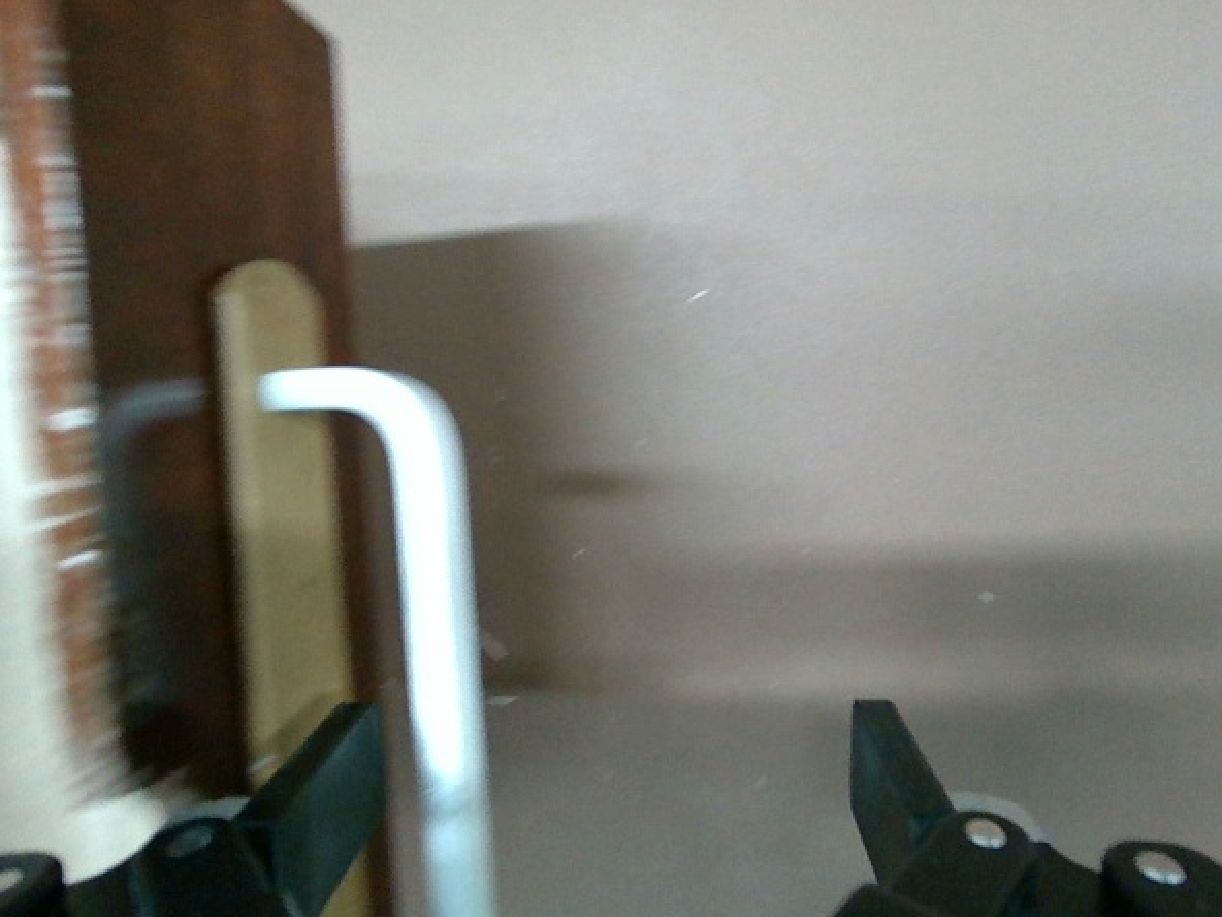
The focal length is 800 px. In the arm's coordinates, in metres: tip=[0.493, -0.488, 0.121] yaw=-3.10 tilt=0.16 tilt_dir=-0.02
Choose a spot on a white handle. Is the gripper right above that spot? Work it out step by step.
White handle: pixel (415, 426)
Where the gripper would land: (696, 574)
Error right in the image ≈ -0.030 m
Error up in the image ≈ 0.065 m
Image right, in the arm's axes = (cos(yaw), sin(yaw)) = (cos(-3.10), sin(-3.10)) = (-0.999, -0.042)
Image up, in the arm's axes = (-sin(yaw), cos(yaw)) = (0.042, -0.999)
Move = error right · image right + error up · image up = -0.030 · (-0.999, -0.042) + 0.065 · (0.042, -0.999) = (0.033, -0.064) m
New position = tip + move = (0.493, -0.488) + (0.033, -0.064) = (0.526, -0.552) m
Distance to move = √(0.033² + (-0.064)²) = 0.072 m
Lined up (within 0.02 m)? 0.072 ≥ 0.02, so no
